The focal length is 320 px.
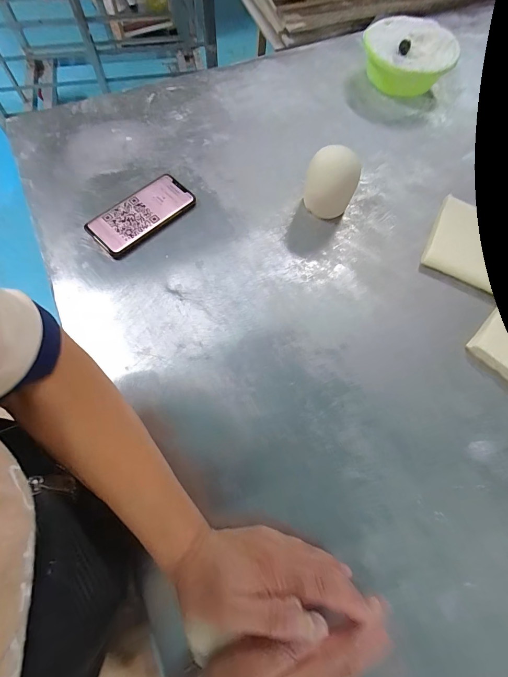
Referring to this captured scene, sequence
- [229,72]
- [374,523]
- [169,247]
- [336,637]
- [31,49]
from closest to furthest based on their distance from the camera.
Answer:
[336,637] < [374,523] < [169,247] < [229,72] < [31,49]

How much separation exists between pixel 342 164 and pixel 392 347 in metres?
0.267

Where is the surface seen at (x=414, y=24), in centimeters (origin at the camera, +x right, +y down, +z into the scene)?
(29.8, -58.2, 59.1)

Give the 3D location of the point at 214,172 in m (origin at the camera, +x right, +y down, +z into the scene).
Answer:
(-0.066, -0.276, 0.529)

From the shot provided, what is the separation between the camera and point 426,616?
0.314 meters

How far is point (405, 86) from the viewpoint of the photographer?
58.3cm

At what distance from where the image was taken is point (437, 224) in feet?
1.612

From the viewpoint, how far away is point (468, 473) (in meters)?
0.368

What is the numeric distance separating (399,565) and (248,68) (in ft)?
2.770

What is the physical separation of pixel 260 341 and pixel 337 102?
0.510 meters

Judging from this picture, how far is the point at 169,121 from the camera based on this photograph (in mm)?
575

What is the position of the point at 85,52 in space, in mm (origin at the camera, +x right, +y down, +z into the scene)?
(-792, -1345, 1498)

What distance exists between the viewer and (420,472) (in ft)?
1.199

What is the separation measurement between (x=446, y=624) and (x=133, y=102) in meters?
0.874

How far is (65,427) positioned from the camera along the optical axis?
0.246 meters

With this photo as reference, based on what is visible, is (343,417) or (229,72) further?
(229,72)

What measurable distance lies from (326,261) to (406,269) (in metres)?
0.119

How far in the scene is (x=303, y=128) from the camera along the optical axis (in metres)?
0.569

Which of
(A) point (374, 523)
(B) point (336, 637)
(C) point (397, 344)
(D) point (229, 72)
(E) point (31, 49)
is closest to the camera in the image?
(B) point (336, 637)

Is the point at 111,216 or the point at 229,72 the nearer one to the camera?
the point at 111,216

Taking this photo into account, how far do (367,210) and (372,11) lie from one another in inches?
21.96

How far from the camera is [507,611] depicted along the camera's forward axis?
1.037ft
